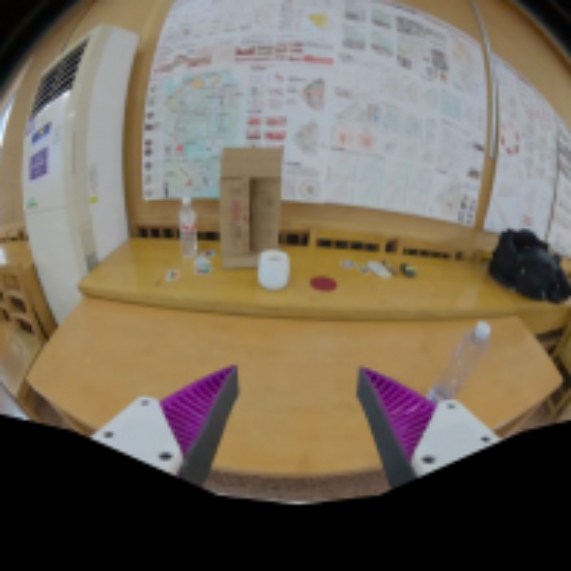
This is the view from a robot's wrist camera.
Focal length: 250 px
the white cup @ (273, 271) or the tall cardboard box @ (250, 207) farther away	The tall cardboard box.
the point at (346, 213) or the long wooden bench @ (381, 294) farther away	The point at (346, 213).
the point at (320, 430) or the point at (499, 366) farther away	The point at (499, 366).
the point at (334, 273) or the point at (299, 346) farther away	The point at (334, 273).
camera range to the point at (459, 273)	97.7 cm.
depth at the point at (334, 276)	87.8 cm.
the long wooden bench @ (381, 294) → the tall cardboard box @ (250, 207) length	56.1 cm.
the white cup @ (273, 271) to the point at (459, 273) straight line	87.4 cm.
